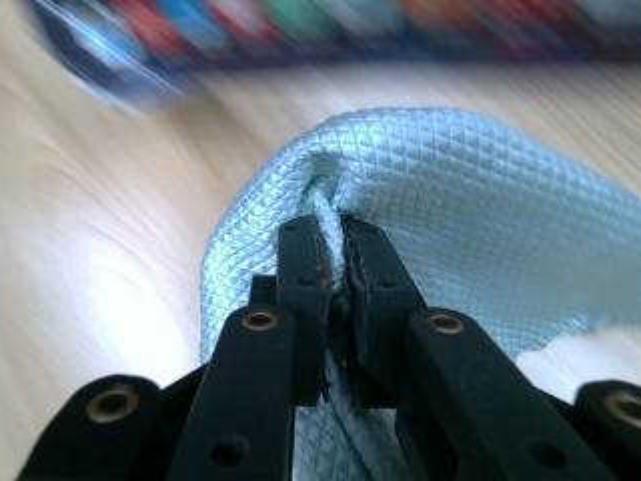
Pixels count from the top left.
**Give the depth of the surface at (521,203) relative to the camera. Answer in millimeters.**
116mm

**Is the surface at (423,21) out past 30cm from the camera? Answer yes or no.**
no

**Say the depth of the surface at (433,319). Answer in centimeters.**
7.5cm

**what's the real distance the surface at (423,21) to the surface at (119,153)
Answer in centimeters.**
13.2cm

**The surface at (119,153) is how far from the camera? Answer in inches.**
6.5in

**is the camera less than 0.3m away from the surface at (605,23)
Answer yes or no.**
yes

